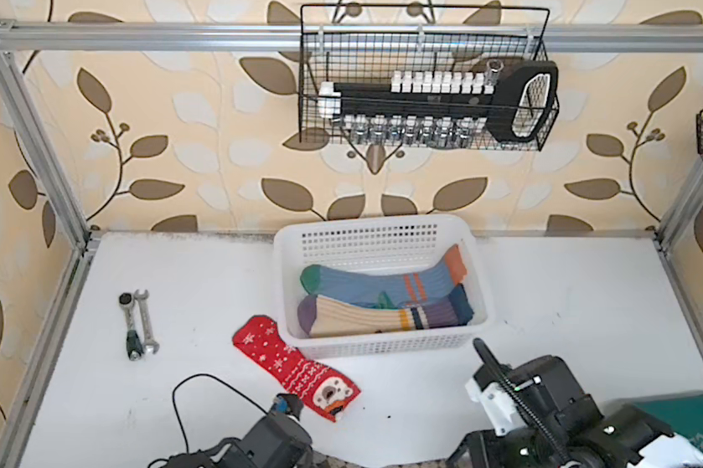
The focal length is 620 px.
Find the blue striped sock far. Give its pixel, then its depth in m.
(449, 270), 1.100 m
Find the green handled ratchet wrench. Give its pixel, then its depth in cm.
(136, 348), 104.5 cm
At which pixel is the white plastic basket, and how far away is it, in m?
(343, 286), 1.125 m
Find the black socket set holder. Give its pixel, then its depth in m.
(519, 98), 0.851 m
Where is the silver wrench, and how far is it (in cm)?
(141, 297), 113.0 cm
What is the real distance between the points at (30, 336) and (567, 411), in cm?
92.8
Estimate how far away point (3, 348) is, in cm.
100.4
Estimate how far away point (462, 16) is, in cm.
92.8
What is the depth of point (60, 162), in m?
1.14
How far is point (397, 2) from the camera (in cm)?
91.3
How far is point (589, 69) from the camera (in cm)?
99.7
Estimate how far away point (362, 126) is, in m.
0.89
